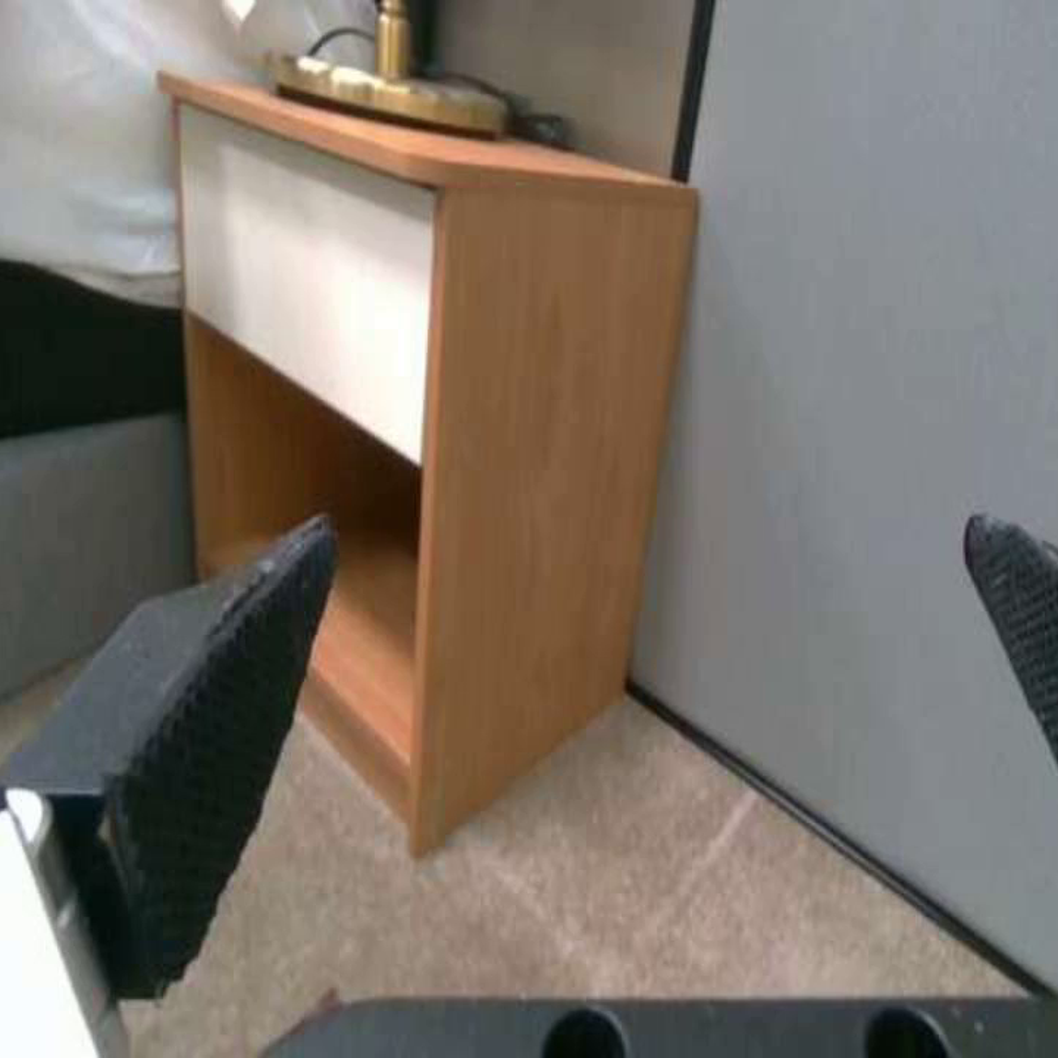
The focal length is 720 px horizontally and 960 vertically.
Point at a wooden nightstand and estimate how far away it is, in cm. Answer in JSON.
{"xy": [542, 369], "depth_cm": 56.9}
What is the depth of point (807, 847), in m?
0.719
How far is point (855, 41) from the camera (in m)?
0.545
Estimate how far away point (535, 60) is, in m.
0.751
